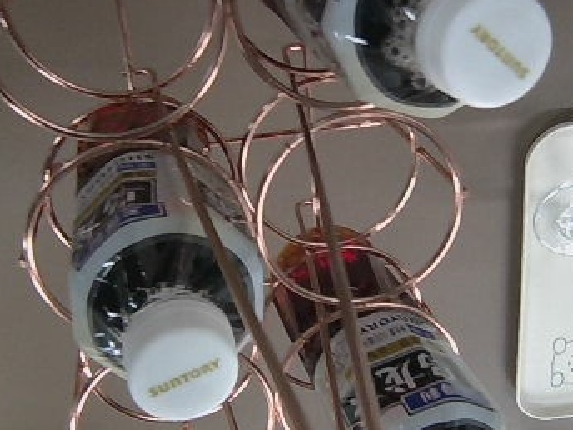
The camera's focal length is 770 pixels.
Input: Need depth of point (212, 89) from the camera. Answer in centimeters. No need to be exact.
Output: 56 centimeters
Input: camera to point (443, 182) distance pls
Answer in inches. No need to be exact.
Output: 23 inches
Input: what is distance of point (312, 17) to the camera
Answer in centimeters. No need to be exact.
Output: 30 centimeters
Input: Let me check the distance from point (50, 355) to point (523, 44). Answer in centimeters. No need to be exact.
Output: 52 centimeters
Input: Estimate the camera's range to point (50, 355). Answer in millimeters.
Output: 651 millimeters
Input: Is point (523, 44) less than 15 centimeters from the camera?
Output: no
